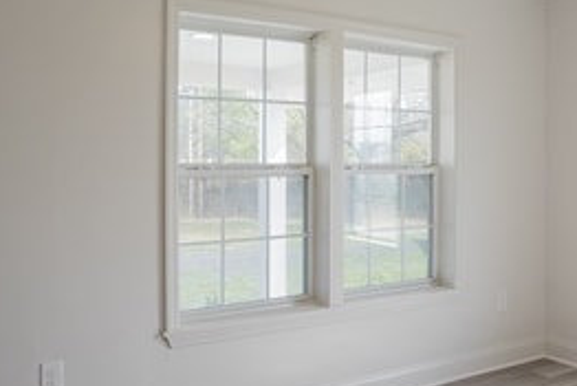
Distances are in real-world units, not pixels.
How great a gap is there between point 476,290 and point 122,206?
233 centimetres

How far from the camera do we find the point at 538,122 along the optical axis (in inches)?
172

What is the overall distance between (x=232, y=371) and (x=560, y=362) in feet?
7.66

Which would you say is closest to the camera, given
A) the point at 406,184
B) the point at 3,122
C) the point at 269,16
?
the point at 3,122

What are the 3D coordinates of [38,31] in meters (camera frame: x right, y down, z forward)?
(-1.02, -0.67, 2.70)

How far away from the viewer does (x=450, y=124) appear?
3952mm

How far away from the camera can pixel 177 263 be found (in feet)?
10.1

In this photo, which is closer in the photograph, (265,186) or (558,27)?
(265,186)

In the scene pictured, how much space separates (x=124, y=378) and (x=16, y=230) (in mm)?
808

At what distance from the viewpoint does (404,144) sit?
3.93m

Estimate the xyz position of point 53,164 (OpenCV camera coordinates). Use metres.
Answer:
(-0.97, -0.13, 2.77)

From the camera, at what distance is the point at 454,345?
403 centimetres

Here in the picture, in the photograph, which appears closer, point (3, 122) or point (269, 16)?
point (3, 122)

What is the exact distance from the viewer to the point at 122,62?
2.89m

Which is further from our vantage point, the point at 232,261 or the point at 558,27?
the point at 558,27

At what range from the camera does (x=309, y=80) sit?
355 cm

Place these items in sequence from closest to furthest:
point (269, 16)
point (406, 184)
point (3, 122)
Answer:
point (3, 122) < point (269, 16) < point (406, 184)

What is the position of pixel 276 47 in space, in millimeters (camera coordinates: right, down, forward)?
(-59, -782, 3430)

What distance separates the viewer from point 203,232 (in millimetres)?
3258

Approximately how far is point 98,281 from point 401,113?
202cm

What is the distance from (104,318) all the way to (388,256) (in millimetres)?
1708

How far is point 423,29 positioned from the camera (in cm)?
375

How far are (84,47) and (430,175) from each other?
7.25ft
